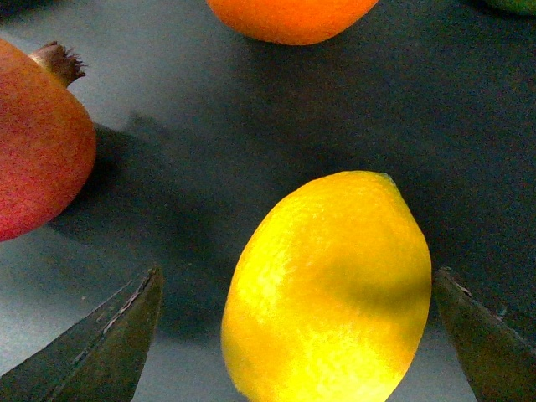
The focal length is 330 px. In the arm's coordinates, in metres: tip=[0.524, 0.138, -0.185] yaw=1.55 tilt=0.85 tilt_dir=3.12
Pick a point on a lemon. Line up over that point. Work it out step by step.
Lemon: at (326, 289)
Going straight down, the gripper lands at: (294, 280)
Gap right in the image ≈ 0.006 m
Gap up in the image ≈ -0.005 m
Image right, in the arm's axes = (cos(yaw), sin(yaw)) = (cos(1.55), sin(1.55)) = (0.021, 1.000)
Image up, in the arm's axes = (-sin(yaw), cos(yaw)) = (-1.000, 0.021)
Move = gap right × image right + gap up × image up = 0.006 × (0.021, 1.000) + (-0.005) × (-1.000, 0.021) = (0.005, 0.006) m
Target = tip + move = (0.524, 0.138) + (0.005, 0.006) = (0.529, 0.144) m
Length of the move = √(0.005² + 0.006²) = 0.008 m
Lined up to begin with (within 0.02 m)? 0.008 < 0.02, so yes
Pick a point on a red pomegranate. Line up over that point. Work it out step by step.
Red pomegranate: at (38, 143)
Going straight down, the gripper lands at: (294, 280)
Gap right in the image ≈ -0.074 m
Gap up in the image ≈ 0.035 m
Image right, in the arm's axes = (cos(yaw), sin(yaw)) = (cos(1.55), sin(1.55)) = (0.021, 1.000)
Image up, in the arm's axes = (-sin(yaw), cos(yaw)) = (-1.000, 0.021)
Move = gap right × image right + gap up × image up = -0.074 × (0.021, 1.000) + 0.035 × (-1.000, 0.021) = (-0.037, -0.073) m
Target = tip + move = (0.524, 0.138) + (-0.037, -0.073) = (0.487, 0.065) m
Length of the move = √((-0.037)² + (-0.073)²) = 0.082 m
Lined up to begin with (within 0.02 m)? 0.082 ≥ 0.02, so no
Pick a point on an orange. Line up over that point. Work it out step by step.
Orange: at (288, 16)
Going straight down, the gripper lands at: (294, 280)
Gap right in the image ≈ -0.002 m
Gap up in the image ≈ 0.084 m
Image right, in the arm's axes = (cos(yaw), sin(yaw)) = (cos(1.55), sin(1.55)) = (0.021, 1.000)
Image up, in the arm's axes = (-sin(yaw), cos(yaw)) = (-1.000, 0.021)
Move = gap right × image right + gap up × image up = -0.002 × (0.021, 1.000) + 0.084 × (-1.000, 0.021) = (-0.084, 0.000) m
Target = tip + move = (0.524, 0.138) + (-0.084, 0.000) = (0.440, 0.138) m
Length of the move = √((-0.084)² + 0.000²) = 0.084 m
Lined up to begin with (within 0.02 m)? 0.084 ≥ 0.02, so no
